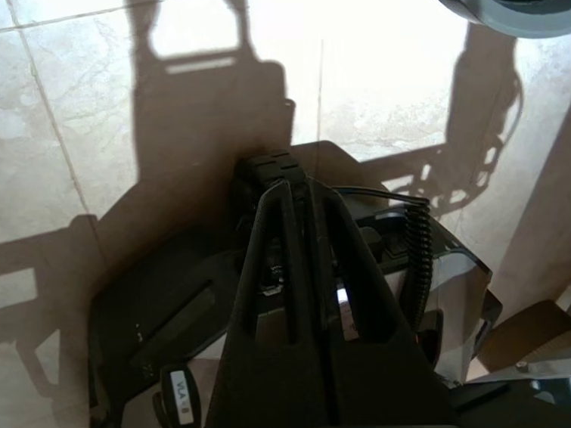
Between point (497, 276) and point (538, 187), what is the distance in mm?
246

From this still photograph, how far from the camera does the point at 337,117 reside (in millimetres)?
659

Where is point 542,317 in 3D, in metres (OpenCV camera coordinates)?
(0.662, 0.269, 1.302)

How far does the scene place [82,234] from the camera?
0.59m

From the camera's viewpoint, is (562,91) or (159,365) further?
(562,91)

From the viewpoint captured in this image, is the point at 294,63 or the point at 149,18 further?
the point at 294,63

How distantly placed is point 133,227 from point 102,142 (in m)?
0.13

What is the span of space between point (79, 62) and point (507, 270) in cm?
100.7

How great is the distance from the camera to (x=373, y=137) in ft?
2.33

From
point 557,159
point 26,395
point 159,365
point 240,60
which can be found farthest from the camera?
point 557,159

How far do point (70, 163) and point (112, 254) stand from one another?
0.15 meters

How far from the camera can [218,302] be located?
1.379 ft

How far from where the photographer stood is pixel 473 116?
2.554 feet

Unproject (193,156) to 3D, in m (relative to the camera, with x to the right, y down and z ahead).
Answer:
(-0.113, -0.070, 0.593)

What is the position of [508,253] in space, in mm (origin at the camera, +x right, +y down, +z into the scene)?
(481, 86, 1090)

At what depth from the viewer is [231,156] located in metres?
0.62

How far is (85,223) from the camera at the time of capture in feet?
1.90

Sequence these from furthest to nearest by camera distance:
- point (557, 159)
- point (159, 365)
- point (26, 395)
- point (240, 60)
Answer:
point (557, 159) → point (26, 395) → point (240, 60) → point (159, 365)

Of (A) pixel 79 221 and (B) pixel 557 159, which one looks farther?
(B) pixel 557 159

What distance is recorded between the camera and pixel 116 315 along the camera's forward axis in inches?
20.66

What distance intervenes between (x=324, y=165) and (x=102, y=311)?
1.150 ft

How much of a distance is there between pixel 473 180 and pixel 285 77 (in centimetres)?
44.3

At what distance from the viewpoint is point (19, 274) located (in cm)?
58.1
